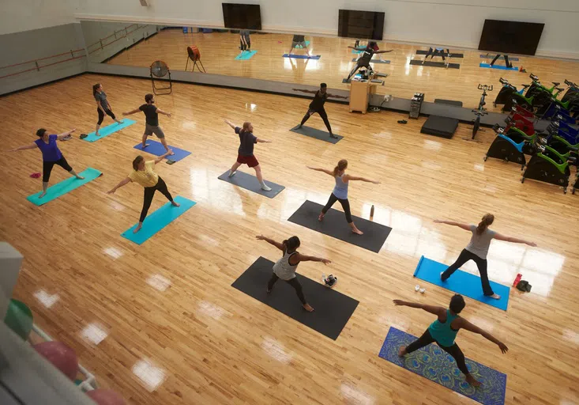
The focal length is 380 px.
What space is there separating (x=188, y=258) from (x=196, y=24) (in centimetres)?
814

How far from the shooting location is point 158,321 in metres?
4.61

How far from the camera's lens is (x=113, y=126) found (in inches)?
386

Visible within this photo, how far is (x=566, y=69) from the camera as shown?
11375 mm

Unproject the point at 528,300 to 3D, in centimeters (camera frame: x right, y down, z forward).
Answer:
(311, 127, 491)

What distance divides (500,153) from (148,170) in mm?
6997

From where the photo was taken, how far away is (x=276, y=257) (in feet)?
18.4

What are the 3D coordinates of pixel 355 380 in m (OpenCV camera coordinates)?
(0.70, 1.88, 3.99)

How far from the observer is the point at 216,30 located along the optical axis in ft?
38.7

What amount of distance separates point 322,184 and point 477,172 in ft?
10.5

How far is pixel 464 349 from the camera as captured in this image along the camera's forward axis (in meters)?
4.31

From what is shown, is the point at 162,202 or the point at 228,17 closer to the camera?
the point at 162,202

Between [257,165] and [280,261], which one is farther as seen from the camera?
[257,165]

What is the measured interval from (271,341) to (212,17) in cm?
951

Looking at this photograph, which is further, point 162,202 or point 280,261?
point 162,202

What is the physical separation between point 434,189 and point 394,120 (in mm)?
3401

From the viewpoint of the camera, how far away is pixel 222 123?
9914mm

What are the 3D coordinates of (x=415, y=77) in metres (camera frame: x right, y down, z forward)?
(3.57, -3.52, 10.69)

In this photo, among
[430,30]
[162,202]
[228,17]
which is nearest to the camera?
[162,202]

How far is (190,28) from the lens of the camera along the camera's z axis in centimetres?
1144

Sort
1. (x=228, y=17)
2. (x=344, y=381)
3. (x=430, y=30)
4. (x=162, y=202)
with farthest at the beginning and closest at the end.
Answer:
(x=228, y=17) > (x=430, y=30) > (x=162, y=202) > (x=344, y=381)

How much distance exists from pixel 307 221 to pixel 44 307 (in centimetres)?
386

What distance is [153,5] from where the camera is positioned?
11.1m
